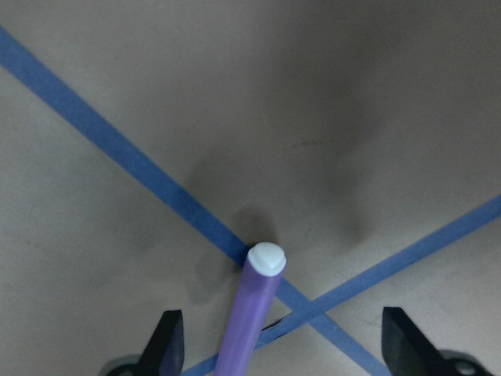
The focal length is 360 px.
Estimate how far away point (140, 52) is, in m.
0.11
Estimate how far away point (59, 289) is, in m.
0.16
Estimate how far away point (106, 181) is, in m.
0.13
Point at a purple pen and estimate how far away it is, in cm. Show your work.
Position in the image: (264, 262)
Endpoints: (233, 306), (265, 317)
Apparent size = sqrt((265 - 233)^2 + (317 - 306)^2) = 34 px
Real size: about 1.4 cm
Depth = focal length * real size / apparent size = 360 * 1.4 / 34 = 14.8 cm
